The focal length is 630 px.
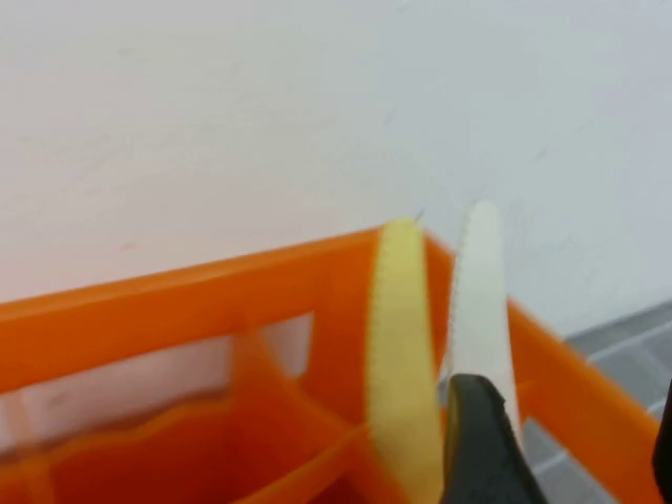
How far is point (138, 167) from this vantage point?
203 mm

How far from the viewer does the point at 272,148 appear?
0.730 ft

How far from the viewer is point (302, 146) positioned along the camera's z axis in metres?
0.228

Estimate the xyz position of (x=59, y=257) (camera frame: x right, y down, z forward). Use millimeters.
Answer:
(-87, 0, 206)

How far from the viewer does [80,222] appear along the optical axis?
0.202 m

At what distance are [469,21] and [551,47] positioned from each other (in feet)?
0.154

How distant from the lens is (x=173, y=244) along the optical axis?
0.224 metres

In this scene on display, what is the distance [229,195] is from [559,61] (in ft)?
0.493

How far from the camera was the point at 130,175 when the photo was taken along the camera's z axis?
0.665 feet

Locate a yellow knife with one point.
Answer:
(404, 336)

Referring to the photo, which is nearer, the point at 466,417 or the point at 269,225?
the point at 466,417

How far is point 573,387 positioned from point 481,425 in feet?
0.406

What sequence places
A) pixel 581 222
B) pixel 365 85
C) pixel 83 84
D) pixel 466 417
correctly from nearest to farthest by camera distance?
1. pixel 466 417
2. pixel 83 84
3. pixel 365 85
4. pixel 581 222

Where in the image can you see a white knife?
[482,285]

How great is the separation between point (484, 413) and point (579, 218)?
0.269 metres

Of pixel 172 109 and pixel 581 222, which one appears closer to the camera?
pixel 172 109

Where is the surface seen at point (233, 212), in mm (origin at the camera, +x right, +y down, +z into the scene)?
(-35, -17, 228)

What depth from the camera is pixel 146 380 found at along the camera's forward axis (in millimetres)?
248

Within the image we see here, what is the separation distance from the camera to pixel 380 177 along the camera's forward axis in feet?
0.826
